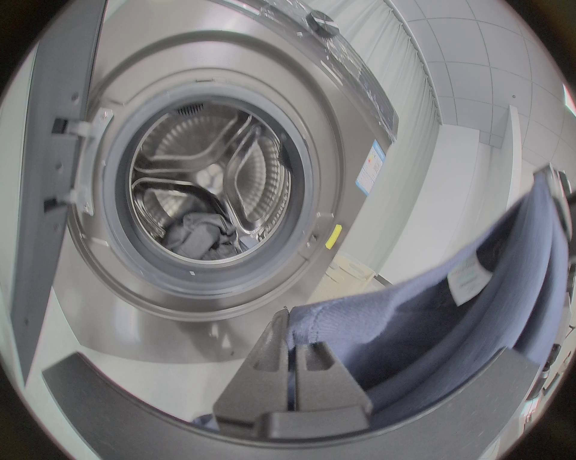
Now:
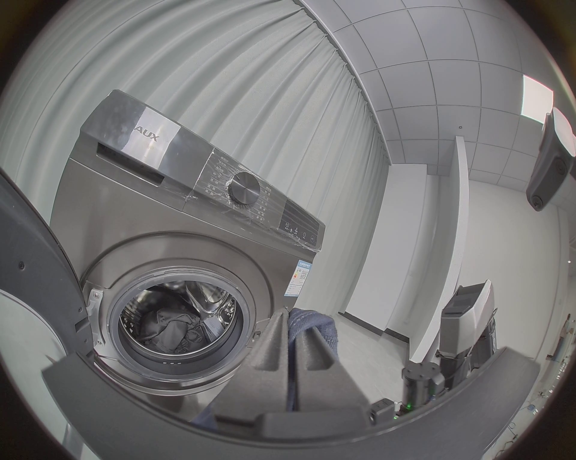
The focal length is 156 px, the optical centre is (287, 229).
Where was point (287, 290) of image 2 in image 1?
[359, 176]
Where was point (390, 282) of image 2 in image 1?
[430, 249]
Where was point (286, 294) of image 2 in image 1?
[357, 182]
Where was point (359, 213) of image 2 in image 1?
[408, 166]
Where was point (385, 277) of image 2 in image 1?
[426, 243]
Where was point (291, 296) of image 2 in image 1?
[361, 190]
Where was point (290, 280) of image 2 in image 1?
[363, 163]
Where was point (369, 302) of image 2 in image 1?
[405, 267]
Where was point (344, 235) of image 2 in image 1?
[391, 186]
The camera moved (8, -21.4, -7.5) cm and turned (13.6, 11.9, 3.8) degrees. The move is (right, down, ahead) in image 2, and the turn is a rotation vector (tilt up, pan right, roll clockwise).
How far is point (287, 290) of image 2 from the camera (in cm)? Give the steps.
Match in image 1: (359, 176)
Lens distortion: too large to triangulate
Depth ≈ 41.9 cm
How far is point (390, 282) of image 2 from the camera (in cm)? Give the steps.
Match in image 1: (430, 249)
Lens distortion: too large to triangulate
Depth ≈ 206.2 cm
